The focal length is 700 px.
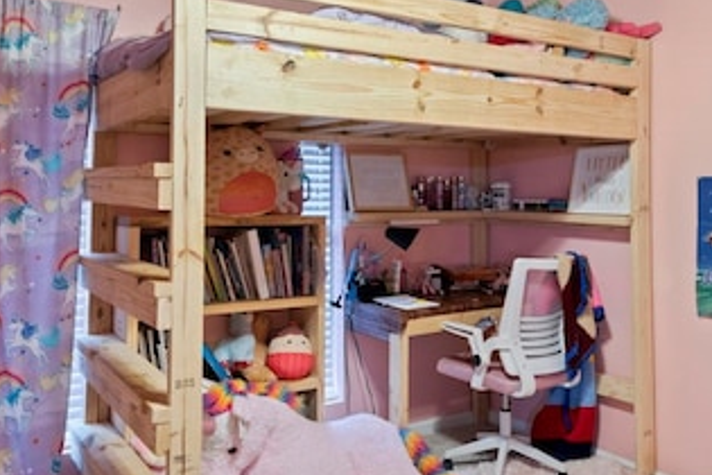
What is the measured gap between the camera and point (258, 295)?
2944 mm

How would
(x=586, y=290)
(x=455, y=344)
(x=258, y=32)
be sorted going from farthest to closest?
(x=455, y=344) → (x=586, y=290) → (x=258, y=32)

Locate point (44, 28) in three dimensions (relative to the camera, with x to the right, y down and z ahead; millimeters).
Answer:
(-1135, -764, 2551)

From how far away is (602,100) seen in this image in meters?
2.81

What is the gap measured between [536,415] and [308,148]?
1.69 m

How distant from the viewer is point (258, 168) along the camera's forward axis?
284 cm

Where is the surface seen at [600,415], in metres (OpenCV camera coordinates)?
(1.13, 0.82, 3.21)

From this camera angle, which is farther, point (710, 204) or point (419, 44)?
point (710, 204)

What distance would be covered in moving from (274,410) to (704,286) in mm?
1767

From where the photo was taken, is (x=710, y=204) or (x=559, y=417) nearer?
(x=710, y=204)

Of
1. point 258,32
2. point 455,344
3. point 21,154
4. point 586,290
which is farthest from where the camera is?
point 455,344

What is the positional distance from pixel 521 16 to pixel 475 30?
244mm

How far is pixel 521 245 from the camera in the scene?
3.72 m

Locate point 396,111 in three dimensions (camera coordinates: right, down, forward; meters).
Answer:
(0.13, -0.41, 2.24)

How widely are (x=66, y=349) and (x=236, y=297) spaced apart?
667 mm

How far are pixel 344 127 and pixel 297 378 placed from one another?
43.1 inches

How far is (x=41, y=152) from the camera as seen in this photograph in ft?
8.33

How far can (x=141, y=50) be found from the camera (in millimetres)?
2136

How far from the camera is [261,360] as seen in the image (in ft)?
9.85

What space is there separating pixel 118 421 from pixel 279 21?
1.65 metres

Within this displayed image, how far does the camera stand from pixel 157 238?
8.87 ft

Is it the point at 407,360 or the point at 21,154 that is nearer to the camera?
the point at 21,154

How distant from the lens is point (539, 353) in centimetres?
288
